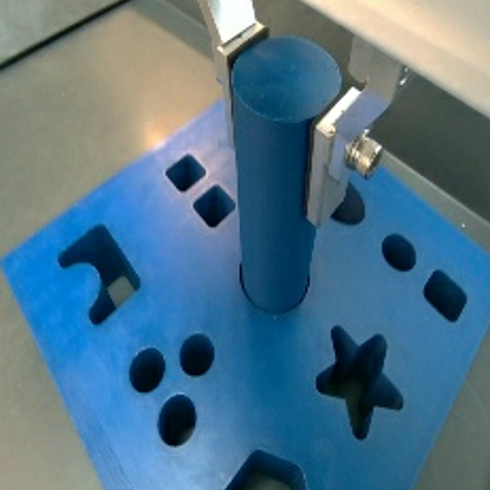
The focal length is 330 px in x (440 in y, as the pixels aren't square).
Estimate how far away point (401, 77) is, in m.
0.10
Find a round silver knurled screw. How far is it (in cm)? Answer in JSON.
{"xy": [363, 155], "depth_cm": 10.5}
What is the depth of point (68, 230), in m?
0.21
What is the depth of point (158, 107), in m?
0.34
